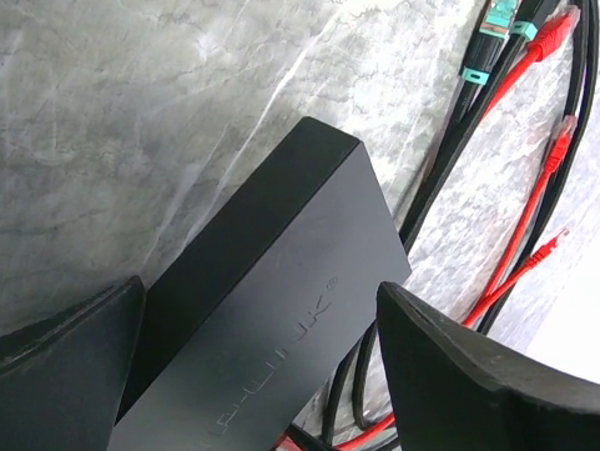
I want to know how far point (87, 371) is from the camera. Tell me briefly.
The depth is 10.9cm.
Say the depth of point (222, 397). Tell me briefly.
16.9cm.
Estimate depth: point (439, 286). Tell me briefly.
It's roughly 34.7cm from the lens.
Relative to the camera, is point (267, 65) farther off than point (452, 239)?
No.
